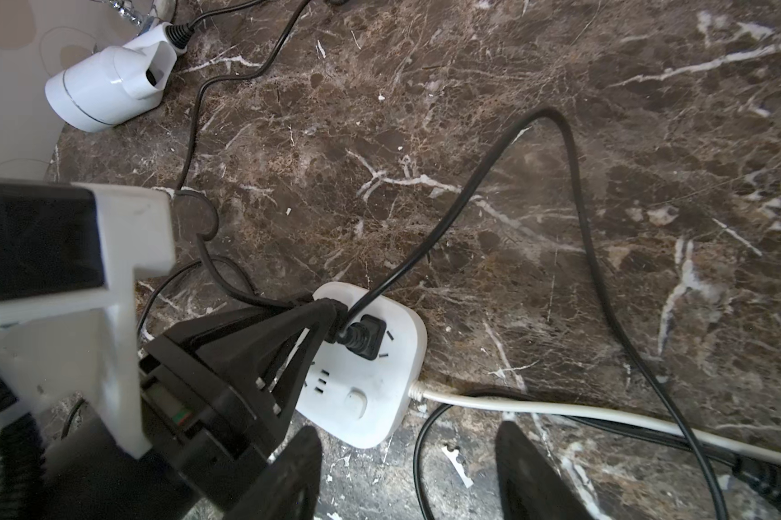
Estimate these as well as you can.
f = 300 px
Q: If this image were a map with north pointing up, which of the square white power strip or the white blow dryer would lie further north?
A: the white blow dryer
Q: In the camera image, which one lacks the other on its right side: the white blow dryer or the square white power strip?
A: the square white power strip
Q: If the camera fired its flash, would the square white power strip catch less of that light than the white blow dryer?
A: no
Q: Counting objects from the left edge of the photo, would the white blow dryer be counted before the square white power strip?
A: yes
Q: If y coordinates were measured upward from the bottom edge of the photo, which of the white blow dryer or the square white power strip would have the smaller y?
A: the square white power strip
